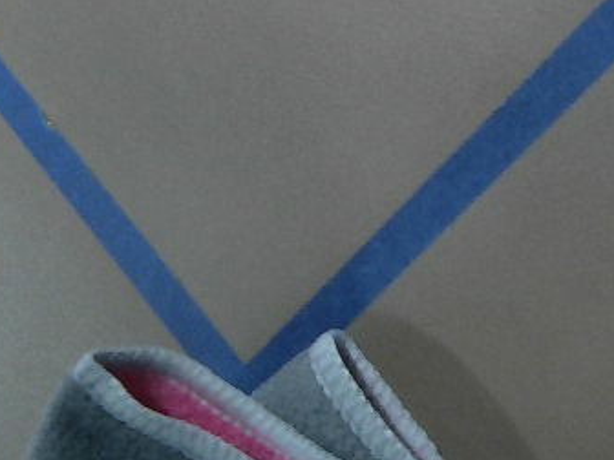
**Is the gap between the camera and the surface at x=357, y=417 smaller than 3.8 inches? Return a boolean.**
false

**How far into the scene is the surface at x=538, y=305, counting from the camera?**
Around 6.4 inches.

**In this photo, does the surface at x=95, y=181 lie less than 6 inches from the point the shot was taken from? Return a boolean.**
false

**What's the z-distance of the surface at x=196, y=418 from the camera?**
I'd estimate 6.9 inches.

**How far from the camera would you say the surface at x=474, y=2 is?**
6.5 inches from the camera.

